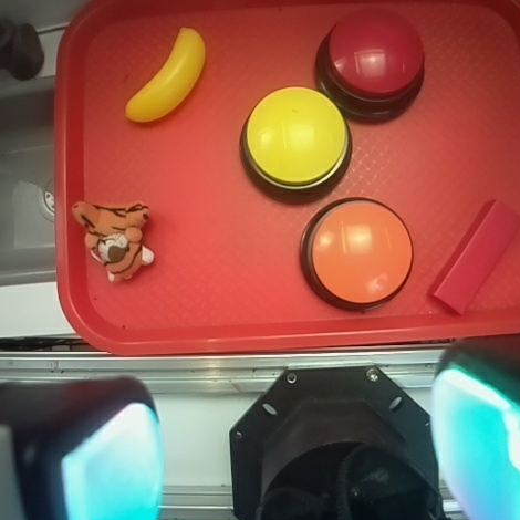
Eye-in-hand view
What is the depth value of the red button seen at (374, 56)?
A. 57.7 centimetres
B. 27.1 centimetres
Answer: B
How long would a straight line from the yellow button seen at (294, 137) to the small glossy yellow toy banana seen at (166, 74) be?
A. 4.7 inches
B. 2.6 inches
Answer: A
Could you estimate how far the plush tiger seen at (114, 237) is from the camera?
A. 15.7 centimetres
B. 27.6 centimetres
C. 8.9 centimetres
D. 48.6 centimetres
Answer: B
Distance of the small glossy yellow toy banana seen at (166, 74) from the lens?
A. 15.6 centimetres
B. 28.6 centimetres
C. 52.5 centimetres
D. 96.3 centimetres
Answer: B
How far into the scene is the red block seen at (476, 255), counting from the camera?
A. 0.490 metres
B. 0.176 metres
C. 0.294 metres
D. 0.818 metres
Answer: C
